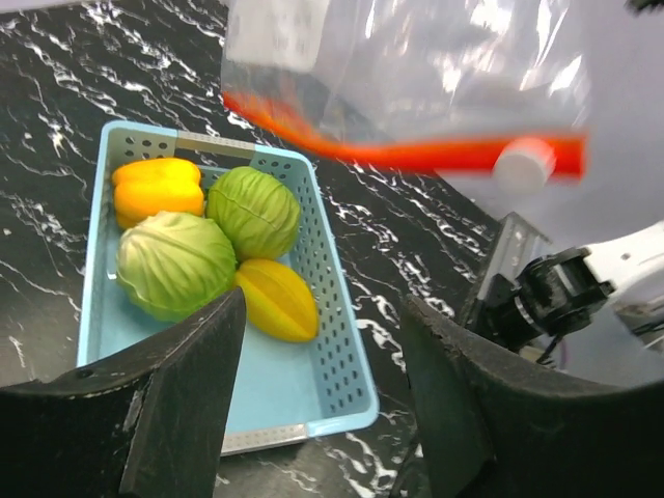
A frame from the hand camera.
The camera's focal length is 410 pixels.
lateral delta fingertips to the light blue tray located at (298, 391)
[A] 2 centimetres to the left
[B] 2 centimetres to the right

[A]

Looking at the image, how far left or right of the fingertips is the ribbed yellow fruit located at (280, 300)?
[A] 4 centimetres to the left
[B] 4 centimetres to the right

[A]

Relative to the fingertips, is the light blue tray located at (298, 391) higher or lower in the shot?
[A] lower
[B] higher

[A]

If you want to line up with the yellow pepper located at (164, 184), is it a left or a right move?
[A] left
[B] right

[A]

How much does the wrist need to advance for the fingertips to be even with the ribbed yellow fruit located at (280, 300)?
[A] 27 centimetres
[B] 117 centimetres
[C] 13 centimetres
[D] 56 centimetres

[C]

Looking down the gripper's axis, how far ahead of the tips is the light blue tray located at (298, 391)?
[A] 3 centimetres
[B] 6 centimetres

[B]

